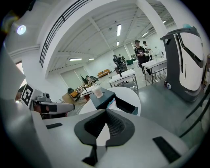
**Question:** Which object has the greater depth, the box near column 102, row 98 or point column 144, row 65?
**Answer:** Point column 144, row 65

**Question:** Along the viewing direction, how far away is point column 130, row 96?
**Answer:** 32cm

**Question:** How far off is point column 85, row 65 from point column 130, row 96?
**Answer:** 633cm

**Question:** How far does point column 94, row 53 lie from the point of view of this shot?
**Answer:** 461cm

